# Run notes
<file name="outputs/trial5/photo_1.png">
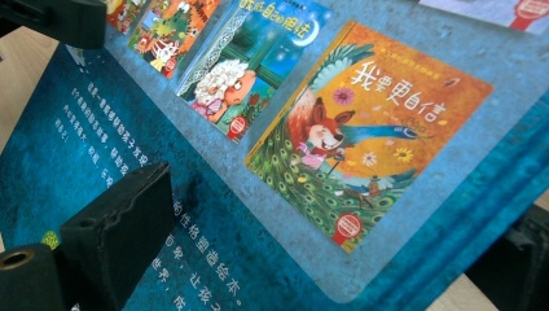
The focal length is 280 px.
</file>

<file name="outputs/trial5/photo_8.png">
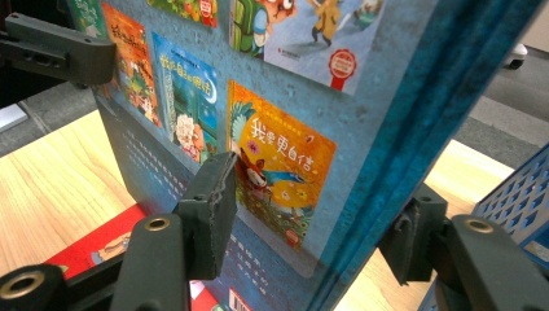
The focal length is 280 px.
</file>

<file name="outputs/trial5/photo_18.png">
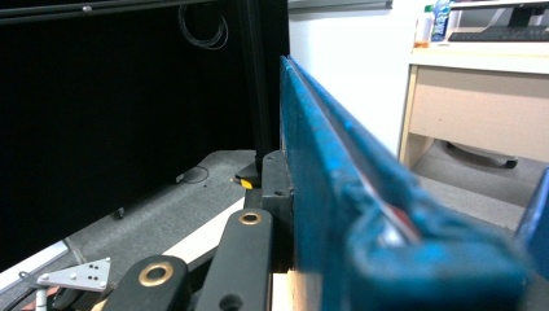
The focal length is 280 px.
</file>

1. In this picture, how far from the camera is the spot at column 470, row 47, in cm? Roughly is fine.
Approximately 118cm.
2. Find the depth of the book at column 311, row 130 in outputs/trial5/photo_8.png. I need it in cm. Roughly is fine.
Approximately 7cm.
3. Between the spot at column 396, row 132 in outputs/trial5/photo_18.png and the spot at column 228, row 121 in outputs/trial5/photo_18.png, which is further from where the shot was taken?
The spot at column 228, row 121 in outputs/trial5/photo_18.png.
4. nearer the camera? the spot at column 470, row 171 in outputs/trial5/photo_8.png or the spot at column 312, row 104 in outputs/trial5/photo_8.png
The spot at column 312, row 104 in outputs/trial5/photo_8.png.
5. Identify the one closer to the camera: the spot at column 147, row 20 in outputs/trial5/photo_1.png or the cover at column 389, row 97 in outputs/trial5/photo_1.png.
The cover at column 389, row 97 in outputs/trial5/photo_1.png.
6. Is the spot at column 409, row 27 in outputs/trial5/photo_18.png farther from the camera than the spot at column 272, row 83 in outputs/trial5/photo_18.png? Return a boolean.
False
